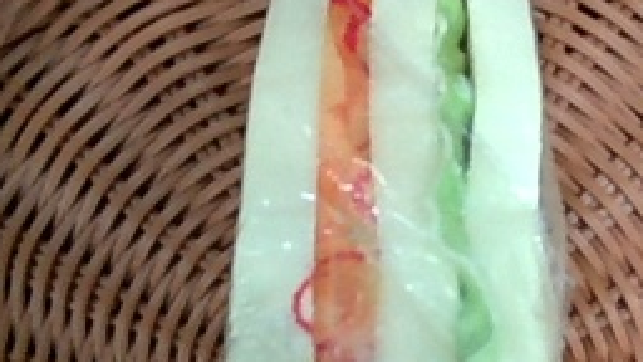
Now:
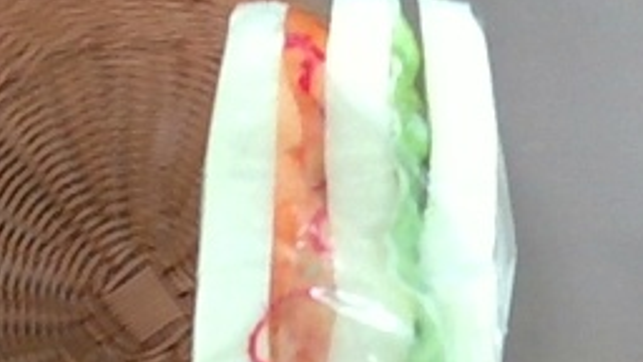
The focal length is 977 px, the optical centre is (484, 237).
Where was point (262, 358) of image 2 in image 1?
moved
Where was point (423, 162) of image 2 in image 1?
moved
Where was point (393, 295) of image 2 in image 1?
moved
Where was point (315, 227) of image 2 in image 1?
moved
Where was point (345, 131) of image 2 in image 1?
moved
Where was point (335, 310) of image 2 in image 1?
moved
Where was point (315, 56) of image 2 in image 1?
moved
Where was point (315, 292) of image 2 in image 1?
moved
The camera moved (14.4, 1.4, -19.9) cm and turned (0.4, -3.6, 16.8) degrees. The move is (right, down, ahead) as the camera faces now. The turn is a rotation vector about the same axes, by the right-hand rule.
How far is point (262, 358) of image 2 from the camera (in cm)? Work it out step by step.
In image 1: it moved, so can't triangulate
Depth by eye ≈ 12.9 cm
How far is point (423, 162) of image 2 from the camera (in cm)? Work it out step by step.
In image 1: it moved, so can't triangulate
Depth by eye ≈ 14.2 cm
